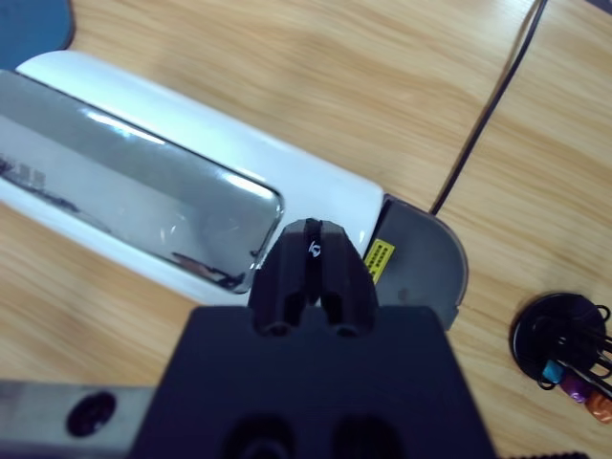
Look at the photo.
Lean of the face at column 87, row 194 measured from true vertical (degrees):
82 degrees
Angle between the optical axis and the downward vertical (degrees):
6 degrees
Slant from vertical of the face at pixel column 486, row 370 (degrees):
90 degrees
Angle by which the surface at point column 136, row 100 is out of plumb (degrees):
48 degrees
